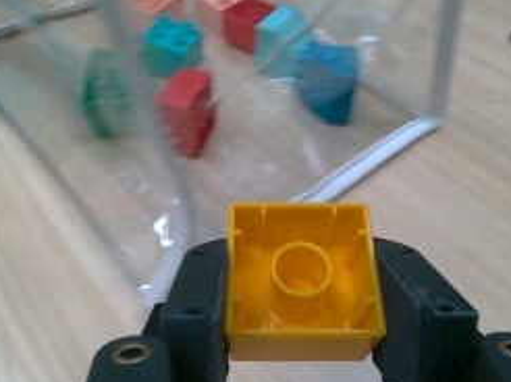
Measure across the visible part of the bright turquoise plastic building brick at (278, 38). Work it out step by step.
Physical size ≈ 2.8 cm
Edges: (258, 27), (300, 51)
Size in pixels = √((300 - 258)² + (51 - 27)²) = 48 px
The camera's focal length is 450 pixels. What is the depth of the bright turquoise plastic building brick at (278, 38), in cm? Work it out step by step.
Depth = focal length · physical size / size in pixels = 450 · 2.8 / 48 = 26.2 cm
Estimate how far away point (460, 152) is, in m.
0.255
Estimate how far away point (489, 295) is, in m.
0.199
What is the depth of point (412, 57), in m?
0.314
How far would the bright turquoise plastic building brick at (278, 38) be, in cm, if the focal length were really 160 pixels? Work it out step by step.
Depth = focal length · physical size / size in pixels = 160 · 2.8 / 48 = 9.3 cm
